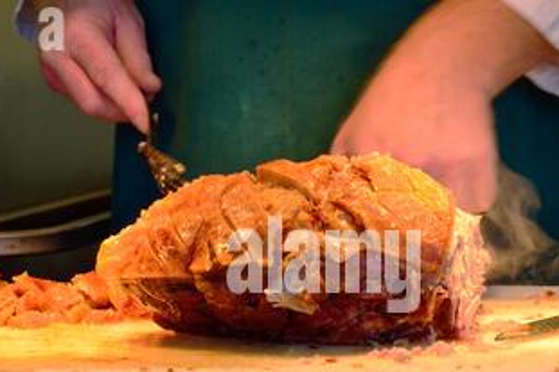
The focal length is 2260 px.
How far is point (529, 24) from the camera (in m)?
1.991
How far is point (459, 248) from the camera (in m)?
1.754
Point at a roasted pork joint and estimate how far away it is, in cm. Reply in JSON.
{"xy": [306, 256], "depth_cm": 167.7}
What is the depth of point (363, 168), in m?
1.751
